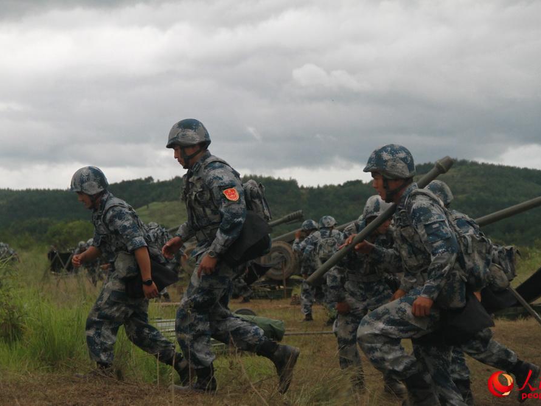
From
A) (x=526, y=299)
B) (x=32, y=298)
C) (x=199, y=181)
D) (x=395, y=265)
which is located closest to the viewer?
(x=199, y=181)

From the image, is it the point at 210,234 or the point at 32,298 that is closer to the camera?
the point at 210,234

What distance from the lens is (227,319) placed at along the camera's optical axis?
6.04 meters

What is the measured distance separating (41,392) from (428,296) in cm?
292

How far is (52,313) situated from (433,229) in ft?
13.8

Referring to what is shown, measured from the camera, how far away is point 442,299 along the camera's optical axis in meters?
5.07

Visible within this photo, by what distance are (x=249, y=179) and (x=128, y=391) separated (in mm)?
2021

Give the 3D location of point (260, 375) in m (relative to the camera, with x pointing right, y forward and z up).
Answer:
(-0.10, 6.98, -1.64)

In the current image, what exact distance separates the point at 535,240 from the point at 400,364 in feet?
127

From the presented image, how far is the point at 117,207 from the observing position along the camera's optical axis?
20.7 feet

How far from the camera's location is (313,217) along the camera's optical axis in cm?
7517

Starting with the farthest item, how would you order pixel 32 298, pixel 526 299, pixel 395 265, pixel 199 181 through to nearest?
pixel 526 299 → pixel 32 298 → pixel 395 265 → pixel 199 181

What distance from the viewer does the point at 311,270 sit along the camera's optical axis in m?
15.7

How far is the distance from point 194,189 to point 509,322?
8887mm

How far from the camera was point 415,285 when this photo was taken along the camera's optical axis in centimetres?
552

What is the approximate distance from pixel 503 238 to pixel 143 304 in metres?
50.9

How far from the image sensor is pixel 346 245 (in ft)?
21.1

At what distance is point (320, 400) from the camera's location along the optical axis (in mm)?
5334

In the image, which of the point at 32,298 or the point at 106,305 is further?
the point at 32,298

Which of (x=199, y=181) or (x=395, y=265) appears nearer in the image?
(x=199, y=181)

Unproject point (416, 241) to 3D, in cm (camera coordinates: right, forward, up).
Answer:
(106, 533, -28)

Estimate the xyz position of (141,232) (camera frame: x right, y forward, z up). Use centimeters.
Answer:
(-111, 632, -25)

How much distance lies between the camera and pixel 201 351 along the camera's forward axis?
5.86m
